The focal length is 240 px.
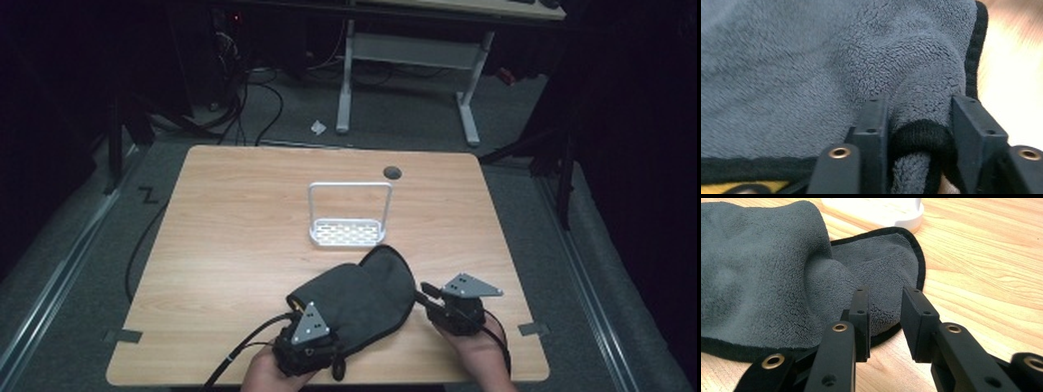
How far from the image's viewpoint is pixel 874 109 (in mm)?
91

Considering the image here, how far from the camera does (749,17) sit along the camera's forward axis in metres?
0.15

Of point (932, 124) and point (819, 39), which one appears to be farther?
point (819, 39)

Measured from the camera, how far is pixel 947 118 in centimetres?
9.4

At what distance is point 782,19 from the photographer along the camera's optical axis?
0.16 metres

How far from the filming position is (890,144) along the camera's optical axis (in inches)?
3.63

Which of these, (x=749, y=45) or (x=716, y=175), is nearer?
(x=716, y=175)

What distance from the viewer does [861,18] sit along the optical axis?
16.0cm

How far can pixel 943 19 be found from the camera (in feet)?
0.53

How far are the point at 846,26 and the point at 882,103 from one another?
3.27 inches

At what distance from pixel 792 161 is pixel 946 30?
12.0 centimetres

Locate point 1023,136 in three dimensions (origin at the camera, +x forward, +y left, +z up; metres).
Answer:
(0.146, -0.097, -0.025)

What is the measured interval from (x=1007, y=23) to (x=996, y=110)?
0.10m

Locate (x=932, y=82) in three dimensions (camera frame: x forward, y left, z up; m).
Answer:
(0.109, -0.028, 0.007)

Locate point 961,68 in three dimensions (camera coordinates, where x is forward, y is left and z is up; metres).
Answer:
(0.123, -0.047, 0.015)

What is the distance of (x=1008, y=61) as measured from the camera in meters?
0.18

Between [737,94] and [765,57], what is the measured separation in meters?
0.03

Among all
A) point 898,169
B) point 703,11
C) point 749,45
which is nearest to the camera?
point 898,169

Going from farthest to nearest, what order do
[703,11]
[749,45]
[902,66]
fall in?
1. [703,11]
2. [749,45]
3. [902,66]

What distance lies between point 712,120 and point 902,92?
0.299 feet

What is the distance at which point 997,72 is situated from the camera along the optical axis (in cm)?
17.6

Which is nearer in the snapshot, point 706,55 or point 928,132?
point 928,132

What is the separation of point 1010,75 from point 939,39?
8.3 centimetres
